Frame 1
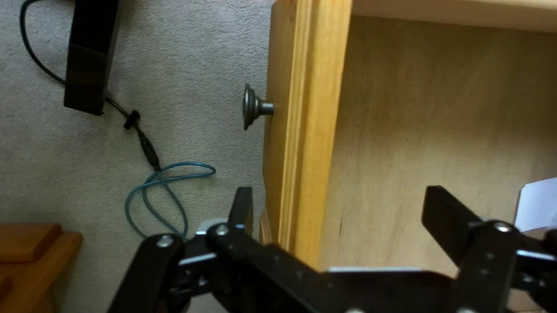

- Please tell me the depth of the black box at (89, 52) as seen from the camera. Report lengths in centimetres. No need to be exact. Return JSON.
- {"value_cm": 63}
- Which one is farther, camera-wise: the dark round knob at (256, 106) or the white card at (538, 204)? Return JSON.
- {"value": "white card"}
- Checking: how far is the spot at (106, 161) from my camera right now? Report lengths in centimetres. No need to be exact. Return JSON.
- {"value_cm": 83}
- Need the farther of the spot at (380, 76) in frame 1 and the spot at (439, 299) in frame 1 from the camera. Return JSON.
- {"value": "spot at (380, 76) in frame 1"}
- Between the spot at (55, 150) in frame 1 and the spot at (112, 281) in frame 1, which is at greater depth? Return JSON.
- {"value": "spot at (112, 281) in frame 1"}
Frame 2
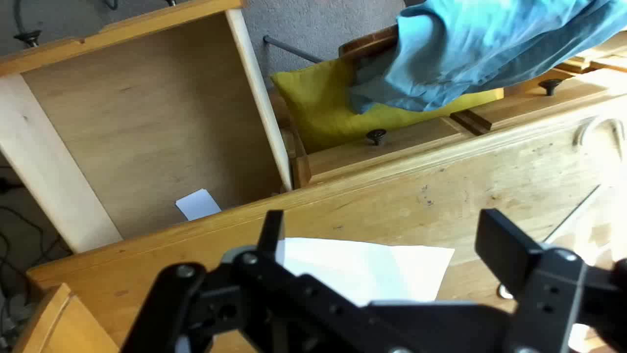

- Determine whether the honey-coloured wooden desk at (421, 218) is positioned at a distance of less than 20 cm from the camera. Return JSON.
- {"value": false}
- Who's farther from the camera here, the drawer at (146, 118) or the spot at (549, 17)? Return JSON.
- {"value": "drawer at (146, 118)"}
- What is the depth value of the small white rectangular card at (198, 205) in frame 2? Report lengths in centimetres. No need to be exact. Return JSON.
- {"value_cm": 64}
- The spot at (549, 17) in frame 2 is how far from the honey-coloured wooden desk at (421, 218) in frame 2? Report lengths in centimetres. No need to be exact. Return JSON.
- {"value_cm": 28}
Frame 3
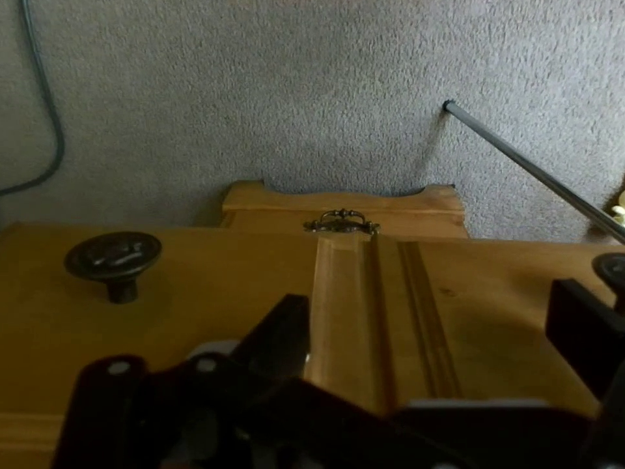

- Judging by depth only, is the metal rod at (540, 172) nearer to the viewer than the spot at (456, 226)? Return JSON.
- {"value": true}
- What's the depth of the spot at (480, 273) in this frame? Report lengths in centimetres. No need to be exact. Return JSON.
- {"value_cm": 20}
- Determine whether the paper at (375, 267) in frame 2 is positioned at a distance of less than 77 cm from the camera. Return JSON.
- {"value": true}
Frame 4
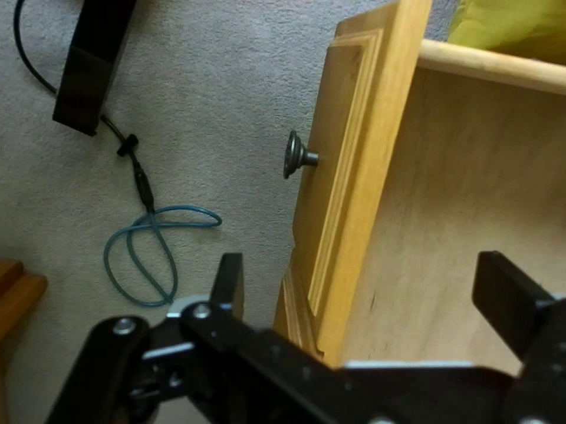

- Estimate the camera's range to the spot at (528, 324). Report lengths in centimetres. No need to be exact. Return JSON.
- {"value_cm": 13}
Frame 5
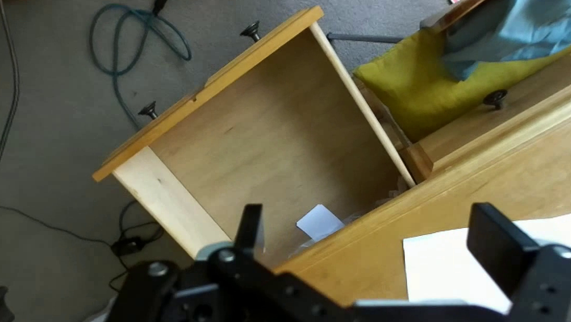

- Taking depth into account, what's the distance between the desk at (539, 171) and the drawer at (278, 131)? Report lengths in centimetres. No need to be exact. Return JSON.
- {"value_cm": 35}
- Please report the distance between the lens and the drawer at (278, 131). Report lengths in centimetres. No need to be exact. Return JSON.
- {"value_cm": 61}
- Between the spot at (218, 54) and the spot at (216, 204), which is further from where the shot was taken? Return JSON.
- {"value": "spot at (218, 54)"}
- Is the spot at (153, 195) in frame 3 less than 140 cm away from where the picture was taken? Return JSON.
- {"value": true}
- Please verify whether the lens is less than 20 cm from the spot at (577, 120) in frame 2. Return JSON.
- {"value": false}
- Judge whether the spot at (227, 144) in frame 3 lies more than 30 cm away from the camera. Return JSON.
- {"value": true}
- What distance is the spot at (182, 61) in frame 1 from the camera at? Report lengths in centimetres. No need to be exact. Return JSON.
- {"value_cm": 77}
